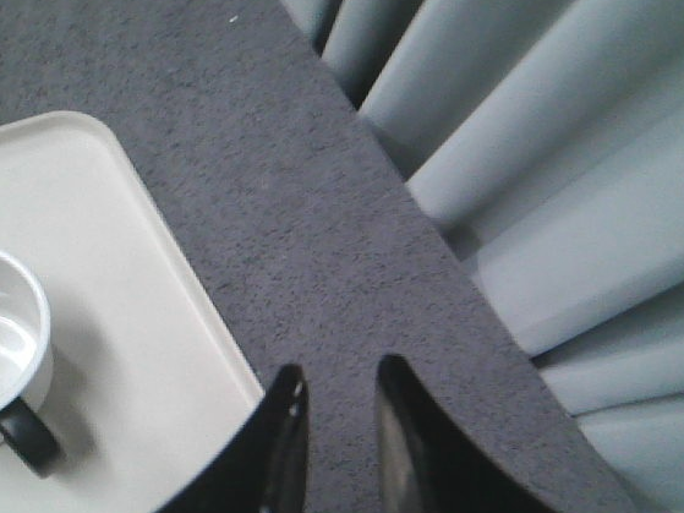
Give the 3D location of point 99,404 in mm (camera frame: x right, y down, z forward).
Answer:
(-145, 88, 364)

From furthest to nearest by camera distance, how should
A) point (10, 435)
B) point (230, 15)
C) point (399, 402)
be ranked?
1. point (230, 15)
2. point (10, 435)
3. point (399, 402)

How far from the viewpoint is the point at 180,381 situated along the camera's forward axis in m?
0.39

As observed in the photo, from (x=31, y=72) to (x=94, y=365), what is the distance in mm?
228

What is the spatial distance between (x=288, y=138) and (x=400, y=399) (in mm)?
424

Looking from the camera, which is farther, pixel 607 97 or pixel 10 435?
pixel 607 97

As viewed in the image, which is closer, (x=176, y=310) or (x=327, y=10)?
(x=176, y=310)

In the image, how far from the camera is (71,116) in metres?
0.43

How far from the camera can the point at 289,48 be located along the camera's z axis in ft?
1.77

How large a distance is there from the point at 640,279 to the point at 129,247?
13.03 inches

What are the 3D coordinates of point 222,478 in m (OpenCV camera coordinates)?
(-0.015, 0.027, 0.076)

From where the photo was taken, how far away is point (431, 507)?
0.224 ft

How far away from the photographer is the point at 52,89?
445mm

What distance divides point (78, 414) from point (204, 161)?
0.664 ft

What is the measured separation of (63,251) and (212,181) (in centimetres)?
11.7

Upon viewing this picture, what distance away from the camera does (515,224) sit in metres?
0.48

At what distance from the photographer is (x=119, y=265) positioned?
0.40m

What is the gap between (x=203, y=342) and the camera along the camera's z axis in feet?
1.31

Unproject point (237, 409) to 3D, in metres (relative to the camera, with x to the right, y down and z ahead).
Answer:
(-0.067, 0.098, 0.390)

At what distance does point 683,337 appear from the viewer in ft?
1.25

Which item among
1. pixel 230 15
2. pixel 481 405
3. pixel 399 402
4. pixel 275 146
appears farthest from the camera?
pixel 230 15

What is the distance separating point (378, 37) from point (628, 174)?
0.24m

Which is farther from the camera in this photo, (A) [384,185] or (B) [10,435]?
(A) [384,185]
